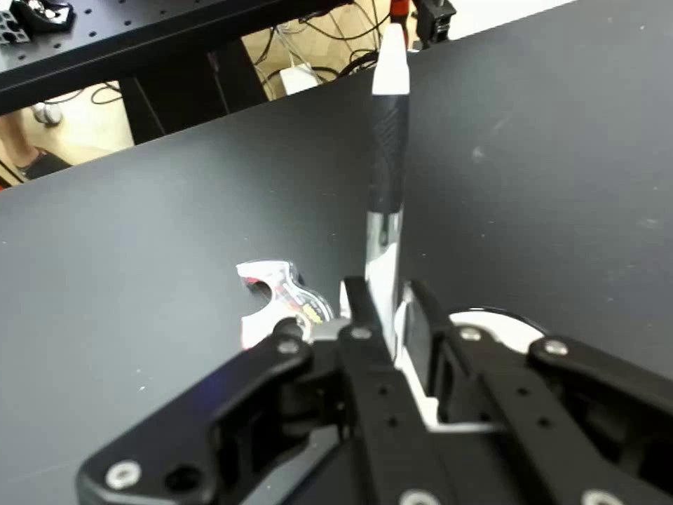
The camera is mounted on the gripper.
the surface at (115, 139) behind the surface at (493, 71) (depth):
99.9 cm
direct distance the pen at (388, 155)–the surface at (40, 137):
160.6 cm
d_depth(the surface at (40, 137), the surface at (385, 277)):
128.9 cm
